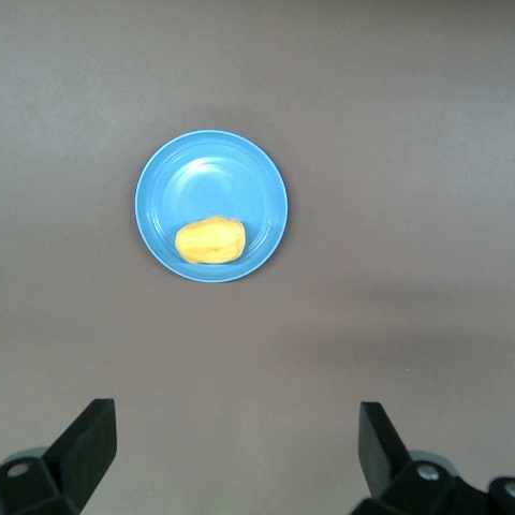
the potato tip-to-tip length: 89 mm
